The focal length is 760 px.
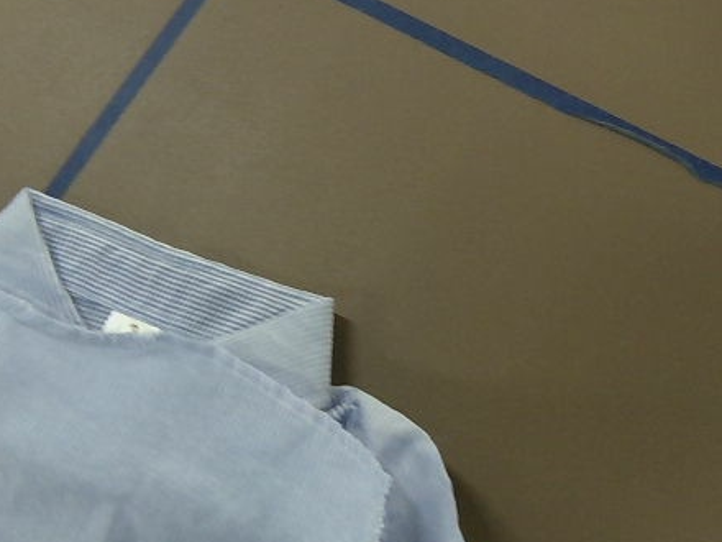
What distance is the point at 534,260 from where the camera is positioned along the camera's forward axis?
1.068ft

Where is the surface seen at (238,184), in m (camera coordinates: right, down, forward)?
(-0.057, -0.040, 0.357)

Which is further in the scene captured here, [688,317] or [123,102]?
[123,102]

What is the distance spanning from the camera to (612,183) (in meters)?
0.330

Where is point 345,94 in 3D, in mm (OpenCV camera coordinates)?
(-7, -83, 362)

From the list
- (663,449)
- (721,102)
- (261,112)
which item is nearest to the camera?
(663,449)

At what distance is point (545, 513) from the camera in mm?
295

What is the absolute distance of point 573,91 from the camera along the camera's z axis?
345 millimetres

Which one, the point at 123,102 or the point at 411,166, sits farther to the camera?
the point at 123,102

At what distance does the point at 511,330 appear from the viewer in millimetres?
318

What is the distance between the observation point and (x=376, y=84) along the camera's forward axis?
1.186ft

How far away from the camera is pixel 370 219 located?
343 mm

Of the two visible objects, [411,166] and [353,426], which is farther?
[411,166]

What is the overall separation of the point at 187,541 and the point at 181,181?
0.162m

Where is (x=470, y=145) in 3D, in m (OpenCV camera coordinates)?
(0.050, -0.057, 0.345)

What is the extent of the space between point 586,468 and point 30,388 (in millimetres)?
234

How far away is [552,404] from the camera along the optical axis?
307mm

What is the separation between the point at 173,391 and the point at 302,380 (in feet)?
0.175

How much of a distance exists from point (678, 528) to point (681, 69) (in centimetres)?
19.8

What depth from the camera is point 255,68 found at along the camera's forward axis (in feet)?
1.227

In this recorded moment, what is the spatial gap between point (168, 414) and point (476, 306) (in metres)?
0.136

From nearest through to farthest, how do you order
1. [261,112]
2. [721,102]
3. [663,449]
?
[663,449] < [721,102] < [261,112]

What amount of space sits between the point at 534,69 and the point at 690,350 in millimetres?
144
